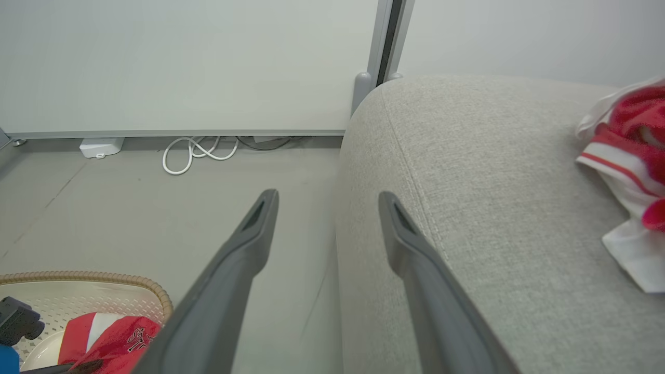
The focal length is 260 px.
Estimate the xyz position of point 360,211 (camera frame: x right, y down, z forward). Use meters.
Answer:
(0.030, 0.027, 0.256)

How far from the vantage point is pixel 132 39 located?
0.500 meters

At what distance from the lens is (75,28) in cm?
47.1

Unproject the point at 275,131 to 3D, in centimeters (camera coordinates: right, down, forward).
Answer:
(-15.1, -14.6, 69.2)

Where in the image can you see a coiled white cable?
(194,153)

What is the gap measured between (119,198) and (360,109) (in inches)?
23.92

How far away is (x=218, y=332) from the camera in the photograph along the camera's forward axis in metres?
0.058

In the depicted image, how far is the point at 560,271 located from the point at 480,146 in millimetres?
111

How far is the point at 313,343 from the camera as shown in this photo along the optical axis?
40.8 centimetres

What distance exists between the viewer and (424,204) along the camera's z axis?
18.5 centimetres

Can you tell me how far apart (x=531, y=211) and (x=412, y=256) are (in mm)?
133

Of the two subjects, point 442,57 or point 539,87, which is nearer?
point 539,87

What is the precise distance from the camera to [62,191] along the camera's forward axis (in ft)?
1.923

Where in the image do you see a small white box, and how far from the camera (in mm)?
(101, 147), 672 mm

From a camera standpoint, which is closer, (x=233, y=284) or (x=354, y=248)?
(x=233, y=284)

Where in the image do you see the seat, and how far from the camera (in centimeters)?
(468, 182), 18.4 centimeters

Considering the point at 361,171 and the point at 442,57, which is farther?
the point at 442,57

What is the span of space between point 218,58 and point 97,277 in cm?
46.2

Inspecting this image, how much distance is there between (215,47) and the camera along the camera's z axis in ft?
1.733

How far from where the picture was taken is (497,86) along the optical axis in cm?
29.6
